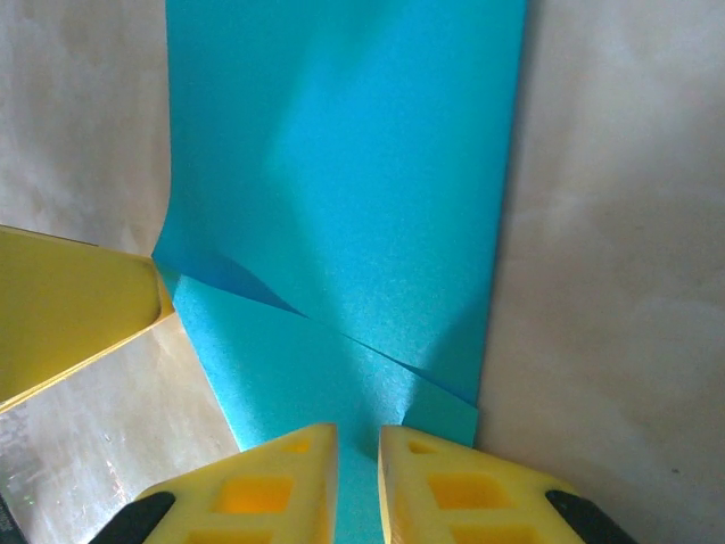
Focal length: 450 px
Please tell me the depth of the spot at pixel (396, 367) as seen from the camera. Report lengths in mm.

I'd say 88 mm.

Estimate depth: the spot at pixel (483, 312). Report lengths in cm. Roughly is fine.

Its depth is about 8 cm.

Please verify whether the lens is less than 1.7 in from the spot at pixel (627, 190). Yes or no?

No.

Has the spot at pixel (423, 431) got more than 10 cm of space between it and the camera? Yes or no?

No.

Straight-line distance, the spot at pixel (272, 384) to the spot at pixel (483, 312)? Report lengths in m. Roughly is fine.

It's about 0.06 m.

